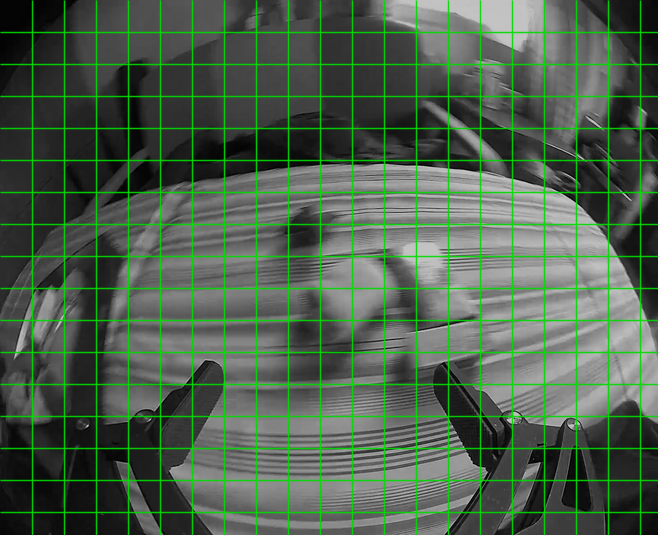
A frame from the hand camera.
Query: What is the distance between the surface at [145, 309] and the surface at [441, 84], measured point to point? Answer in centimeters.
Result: 132.8 cm
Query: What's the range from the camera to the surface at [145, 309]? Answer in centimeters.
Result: 23.9 cm
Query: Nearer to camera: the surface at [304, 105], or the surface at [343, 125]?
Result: the surface at [343, 125]
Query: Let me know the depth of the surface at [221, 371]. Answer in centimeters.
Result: 10.7 cm
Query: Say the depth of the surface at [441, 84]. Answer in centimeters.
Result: 78.9 cm
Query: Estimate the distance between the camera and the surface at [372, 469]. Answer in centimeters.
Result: 14.6 cm
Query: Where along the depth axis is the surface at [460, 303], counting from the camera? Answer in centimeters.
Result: 20.6 cm
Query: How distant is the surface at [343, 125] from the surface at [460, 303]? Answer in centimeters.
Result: 42.7 cm
